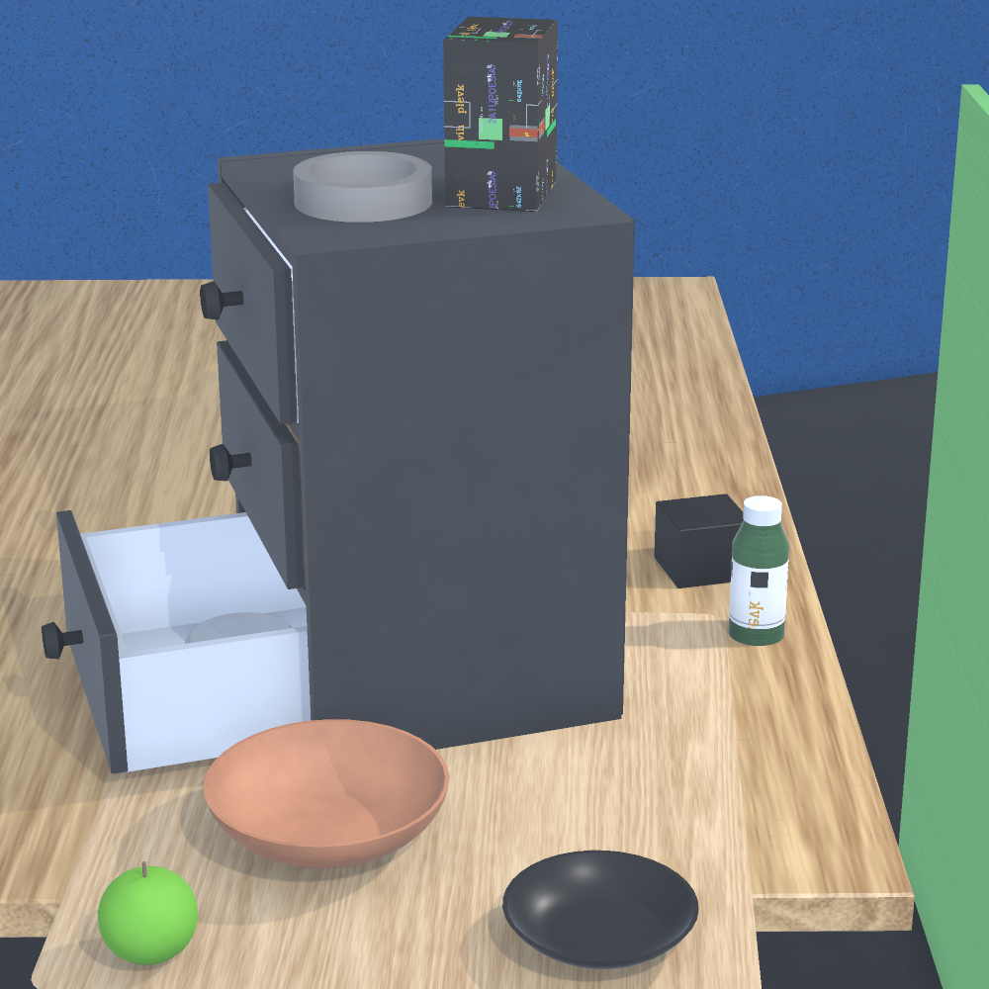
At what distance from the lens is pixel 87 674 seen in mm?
1632

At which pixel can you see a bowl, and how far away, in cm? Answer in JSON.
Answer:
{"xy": [326, 791], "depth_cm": 155.2}

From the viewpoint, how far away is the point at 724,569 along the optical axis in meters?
1.862

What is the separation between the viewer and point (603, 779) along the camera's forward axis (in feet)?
5.169

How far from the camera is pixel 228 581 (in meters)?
1.765

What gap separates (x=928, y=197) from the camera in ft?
14.691

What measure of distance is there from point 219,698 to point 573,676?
0.261 meters

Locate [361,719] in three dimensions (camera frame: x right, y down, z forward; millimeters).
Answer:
(-95, 161, 1586)

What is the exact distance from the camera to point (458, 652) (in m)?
1.589

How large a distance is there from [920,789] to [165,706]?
59.13 inches

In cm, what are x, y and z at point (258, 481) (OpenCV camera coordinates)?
(-17.1, -1.0, 160.0)

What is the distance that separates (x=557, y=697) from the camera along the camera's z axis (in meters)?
1.631

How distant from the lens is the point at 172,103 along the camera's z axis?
3.887 metres

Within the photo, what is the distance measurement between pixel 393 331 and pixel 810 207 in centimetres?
303.5

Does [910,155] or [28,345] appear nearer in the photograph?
[28,345]

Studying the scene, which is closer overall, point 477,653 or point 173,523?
point 477,653

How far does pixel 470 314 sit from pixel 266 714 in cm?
32.8

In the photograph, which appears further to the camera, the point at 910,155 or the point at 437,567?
the point at 910,155
